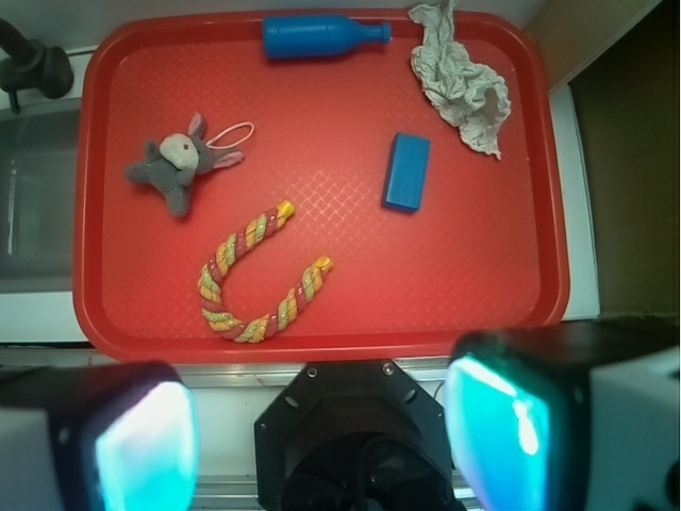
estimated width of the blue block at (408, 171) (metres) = 0.03
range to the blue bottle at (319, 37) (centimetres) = 28
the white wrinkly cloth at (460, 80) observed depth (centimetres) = 29
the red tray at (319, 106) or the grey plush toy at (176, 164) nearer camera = grey plush toy
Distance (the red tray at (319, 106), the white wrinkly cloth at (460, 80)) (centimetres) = 12
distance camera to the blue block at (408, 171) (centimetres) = 28
